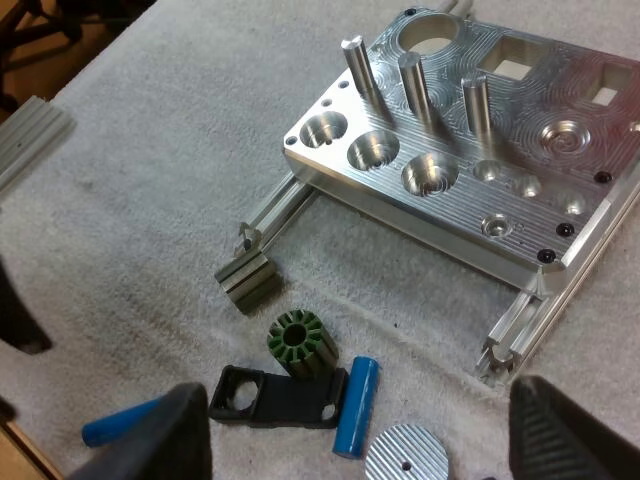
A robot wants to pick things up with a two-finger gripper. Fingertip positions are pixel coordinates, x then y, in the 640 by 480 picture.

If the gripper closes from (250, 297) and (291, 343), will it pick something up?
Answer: No

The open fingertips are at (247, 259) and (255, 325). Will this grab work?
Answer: Yes

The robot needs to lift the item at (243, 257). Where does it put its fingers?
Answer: [[209, 298], [303, 273]]

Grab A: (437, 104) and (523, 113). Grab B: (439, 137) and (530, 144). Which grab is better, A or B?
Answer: A

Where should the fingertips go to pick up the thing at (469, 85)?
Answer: [[463, 136], [490, 90]]

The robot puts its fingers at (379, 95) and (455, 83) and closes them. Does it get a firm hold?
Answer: Yes

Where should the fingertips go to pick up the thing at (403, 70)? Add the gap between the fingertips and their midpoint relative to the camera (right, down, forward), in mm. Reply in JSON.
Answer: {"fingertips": [[391, 97], [442, 82]], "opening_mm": 38, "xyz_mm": [67, -120, 460]}

